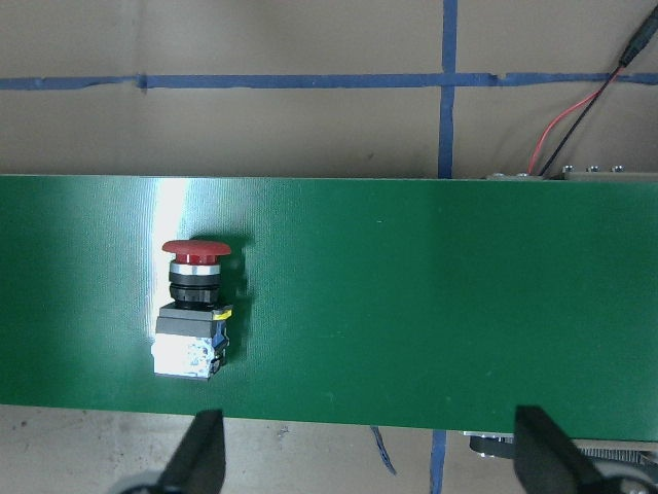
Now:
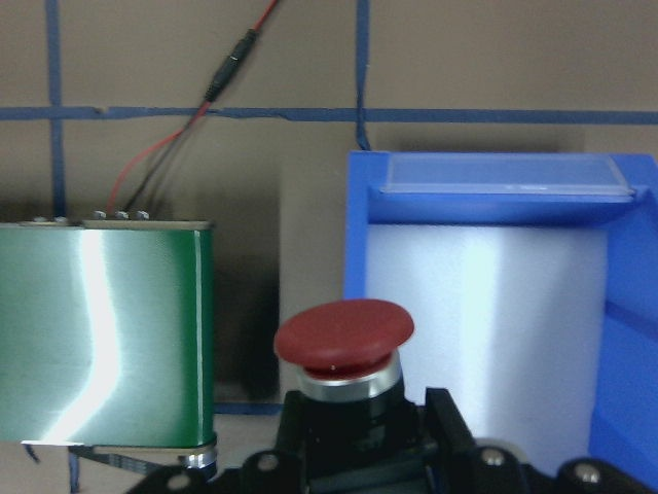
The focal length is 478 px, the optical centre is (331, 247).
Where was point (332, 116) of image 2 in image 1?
out of view
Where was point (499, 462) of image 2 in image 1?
on the gripper
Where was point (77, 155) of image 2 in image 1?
[469, 124]
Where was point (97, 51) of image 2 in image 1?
[498, 17]
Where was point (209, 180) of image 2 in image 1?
[615, 149]
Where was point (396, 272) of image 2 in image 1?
out of view
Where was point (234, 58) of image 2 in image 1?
[653, 20]
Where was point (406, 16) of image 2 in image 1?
out of view
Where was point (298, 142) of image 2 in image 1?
out of view
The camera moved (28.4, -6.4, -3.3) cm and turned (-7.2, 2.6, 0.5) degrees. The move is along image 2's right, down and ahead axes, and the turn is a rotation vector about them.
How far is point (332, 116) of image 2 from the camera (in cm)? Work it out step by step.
Same point in image 1: out of view, so can't triangulate
Depth by eye: about 36.4 cm
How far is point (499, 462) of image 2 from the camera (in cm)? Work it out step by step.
Same point in image 1: it moves with the camera, so can't triangulate
Depth by eye: about 11.0 cm
